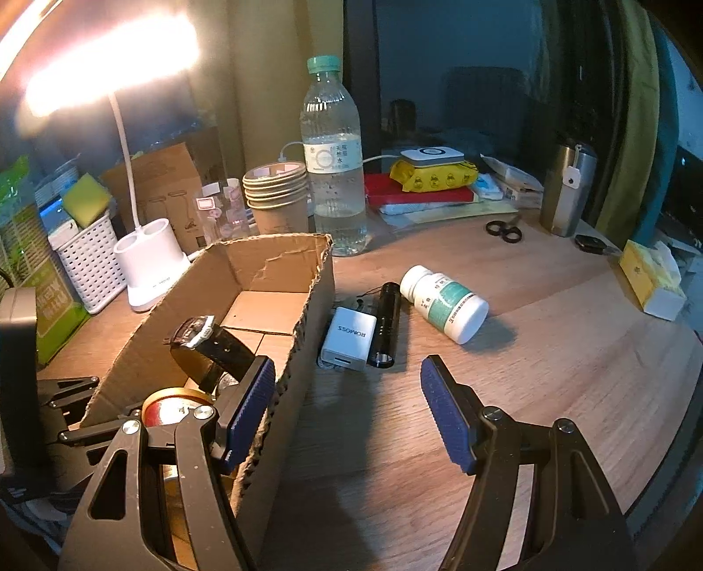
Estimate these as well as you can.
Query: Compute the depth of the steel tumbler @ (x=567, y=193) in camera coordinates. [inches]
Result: 11.2 inches.
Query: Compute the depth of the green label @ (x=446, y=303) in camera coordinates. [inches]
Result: 8.1 inches.
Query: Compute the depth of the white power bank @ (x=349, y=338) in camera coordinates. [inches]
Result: 8.0 inches.
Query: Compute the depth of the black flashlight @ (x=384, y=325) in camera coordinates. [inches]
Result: 8.6 inches.
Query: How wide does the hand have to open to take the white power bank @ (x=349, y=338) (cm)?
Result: 3.5 centimetres.
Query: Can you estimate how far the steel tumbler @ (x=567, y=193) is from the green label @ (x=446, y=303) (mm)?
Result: 301 millimetres.
